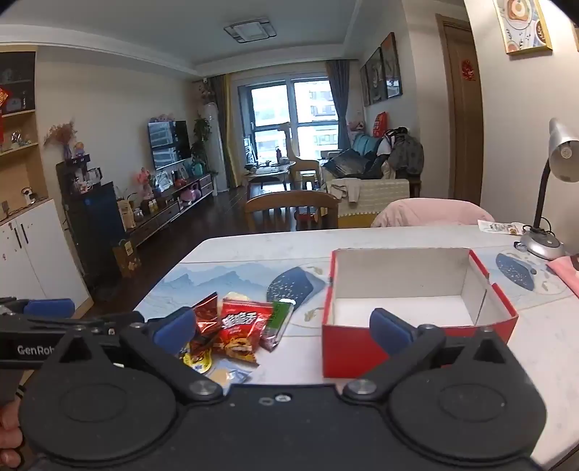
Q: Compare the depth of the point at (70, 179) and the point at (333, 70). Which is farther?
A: The point at (333, 70).
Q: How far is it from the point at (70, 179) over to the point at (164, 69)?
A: 2.41 meters.
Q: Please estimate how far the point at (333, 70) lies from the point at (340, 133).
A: 1.25 meters.
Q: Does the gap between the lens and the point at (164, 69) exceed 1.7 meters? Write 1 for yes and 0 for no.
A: 1
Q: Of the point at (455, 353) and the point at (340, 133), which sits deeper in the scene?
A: The point at (340, 133).
